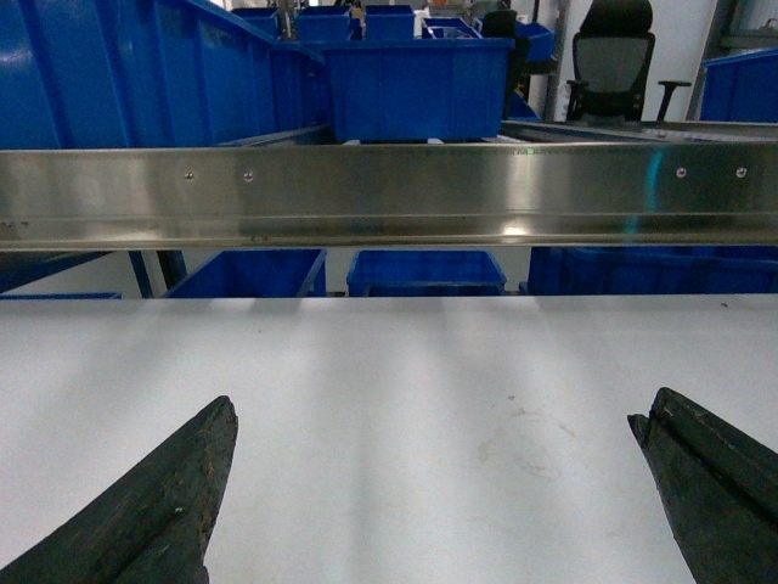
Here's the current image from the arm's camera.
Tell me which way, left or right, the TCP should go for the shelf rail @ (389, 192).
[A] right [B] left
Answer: B
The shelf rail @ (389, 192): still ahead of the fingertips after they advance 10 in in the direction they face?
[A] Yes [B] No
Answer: A
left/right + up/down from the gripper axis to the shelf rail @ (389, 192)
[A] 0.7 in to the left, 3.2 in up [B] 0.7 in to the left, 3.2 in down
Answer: B
